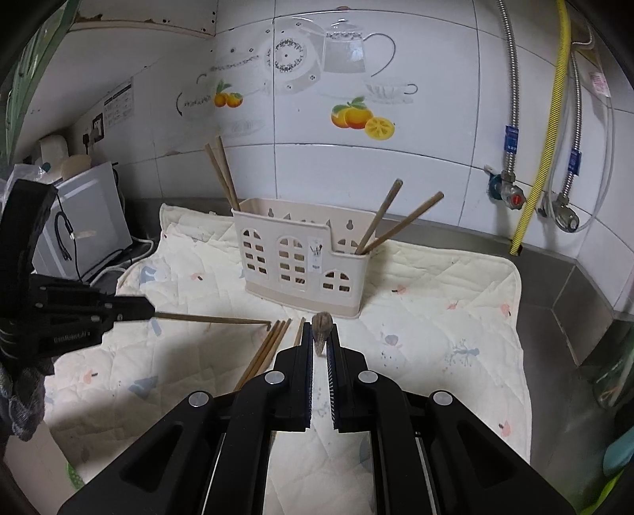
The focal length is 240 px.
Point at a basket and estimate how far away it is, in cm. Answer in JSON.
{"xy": [300, 262], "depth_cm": 32.0}
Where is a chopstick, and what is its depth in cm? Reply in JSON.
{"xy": [430, 203], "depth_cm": 20.3}
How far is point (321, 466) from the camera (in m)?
0.18
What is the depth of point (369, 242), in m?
0.31
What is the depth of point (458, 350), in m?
0.29
